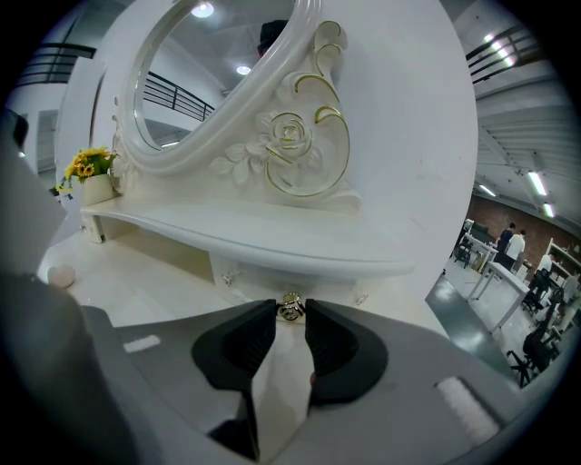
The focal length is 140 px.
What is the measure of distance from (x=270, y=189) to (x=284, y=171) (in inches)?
1.36

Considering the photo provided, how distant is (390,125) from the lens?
0.154 m

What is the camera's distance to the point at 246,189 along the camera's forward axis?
0.201m

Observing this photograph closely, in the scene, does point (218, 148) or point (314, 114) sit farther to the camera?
point (218, 148)

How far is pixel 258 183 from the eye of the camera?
19.5 centimetres

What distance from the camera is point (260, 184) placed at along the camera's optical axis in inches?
7.66

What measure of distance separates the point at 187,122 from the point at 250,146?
0.204 m

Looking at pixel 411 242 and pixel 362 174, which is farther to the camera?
pixel 411 242

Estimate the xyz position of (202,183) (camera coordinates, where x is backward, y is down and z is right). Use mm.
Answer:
(-204, -86, -152)

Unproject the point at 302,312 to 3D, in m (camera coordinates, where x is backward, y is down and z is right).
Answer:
(-0.103, 0.067, 0.010)

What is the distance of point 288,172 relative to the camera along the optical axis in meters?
0.179

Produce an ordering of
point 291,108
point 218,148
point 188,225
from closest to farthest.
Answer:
point 188,225 → point 291,108 → point 218,148

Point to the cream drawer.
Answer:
(273, 284)

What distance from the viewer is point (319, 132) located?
0.155m

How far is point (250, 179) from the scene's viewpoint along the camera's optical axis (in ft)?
0.635

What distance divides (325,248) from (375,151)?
0.194m

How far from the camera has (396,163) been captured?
0.176 meters

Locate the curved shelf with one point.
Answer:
(273, 241)

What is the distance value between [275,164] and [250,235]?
4.91 inches
